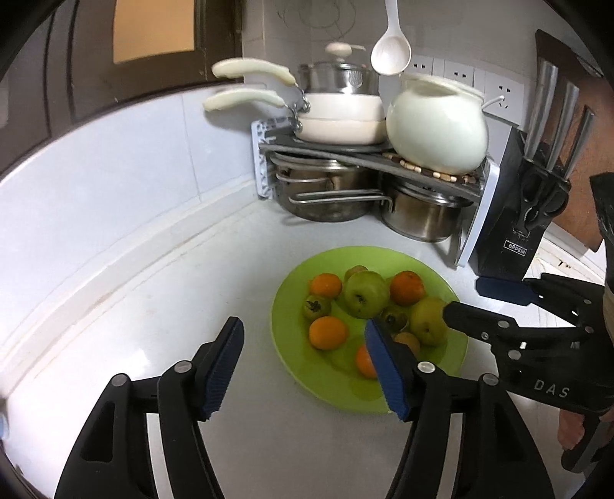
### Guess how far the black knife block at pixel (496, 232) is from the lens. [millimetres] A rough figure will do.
About 256 millimeters.

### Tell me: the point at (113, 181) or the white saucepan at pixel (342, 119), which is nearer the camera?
The point at (113, 181).

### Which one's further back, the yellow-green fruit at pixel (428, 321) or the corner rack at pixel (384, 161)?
The corner rack.

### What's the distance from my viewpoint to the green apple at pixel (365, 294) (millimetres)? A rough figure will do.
About 228 millimeters.

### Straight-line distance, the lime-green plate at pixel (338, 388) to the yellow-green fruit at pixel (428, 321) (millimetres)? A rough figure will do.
About 105 millimeters.

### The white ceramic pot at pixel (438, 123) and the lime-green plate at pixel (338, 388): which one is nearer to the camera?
The lime-green plate.

